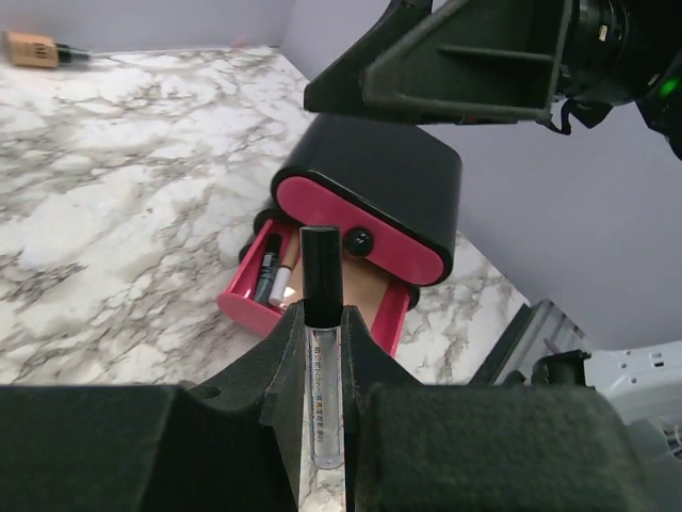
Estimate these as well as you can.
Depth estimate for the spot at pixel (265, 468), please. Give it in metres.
0.069 metres
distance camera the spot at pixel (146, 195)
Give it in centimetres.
50.7 centimetres
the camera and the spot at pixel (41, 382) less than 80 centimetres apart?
Yes
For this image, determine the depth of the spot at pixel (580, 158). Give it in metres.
0.632 metres
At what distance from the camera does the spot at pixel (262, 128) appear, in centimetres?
68.8 centimetres
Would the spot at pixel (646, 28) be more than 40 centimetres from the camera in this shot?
No
